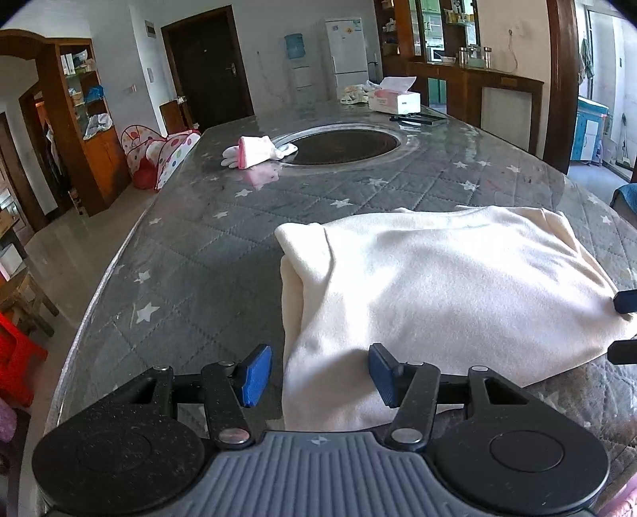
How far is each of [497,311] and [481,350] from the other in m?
0.029

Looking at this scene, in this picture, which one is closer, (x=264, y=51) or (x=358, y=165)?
(x=358, y=165)

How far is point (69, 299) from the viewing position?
147.0 cm

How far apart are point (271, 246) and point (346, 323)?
0.143 meters

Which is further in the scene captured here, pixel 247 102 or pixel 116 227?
pixel 247 102

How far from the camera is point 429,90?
333.0 cm

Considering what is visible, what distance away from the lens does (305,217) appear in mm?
311

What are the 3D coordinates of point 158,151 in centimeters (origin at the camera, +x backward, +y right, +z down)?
(-259.7, -173.5, -137.0)

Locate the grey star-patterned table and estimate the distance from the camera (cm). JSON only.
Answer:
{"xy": [223, 247], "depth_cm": 29.3}

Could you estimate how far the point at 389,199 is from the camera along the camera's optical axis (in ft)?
1.046

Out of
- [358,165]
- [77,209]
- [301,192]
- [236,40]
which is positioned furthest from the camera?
[236,40]

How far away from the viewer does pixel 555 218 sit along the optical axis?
0.210 metres

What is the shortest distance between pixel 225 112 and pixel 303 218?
4.379m

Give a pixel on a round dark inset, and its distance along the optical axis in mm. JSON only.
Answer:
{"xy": [342, 145], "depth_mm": 503}

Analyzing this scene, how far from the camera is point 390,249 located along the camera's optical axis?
209 mm

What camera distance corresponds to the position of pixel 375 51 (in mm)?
3289

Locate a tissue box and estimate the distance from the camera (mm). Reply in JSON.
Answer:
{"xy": [394, 100], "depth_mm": 614}

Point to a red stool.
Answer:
(16, 358)

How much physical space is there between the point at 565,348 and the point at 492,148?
0.438 meters

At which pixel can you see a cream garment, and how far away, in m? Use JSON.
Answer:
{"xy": [438, 286], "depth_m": 0.177}

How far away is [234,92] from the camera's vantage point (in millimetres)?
3559

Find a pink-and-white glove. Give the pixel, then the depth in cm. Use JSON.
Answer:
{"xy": [255, 153], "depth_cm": 46.0}

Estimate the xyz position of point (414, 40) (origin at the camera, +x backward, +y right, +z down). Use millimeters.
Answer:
(-2876, 1262, -3234)
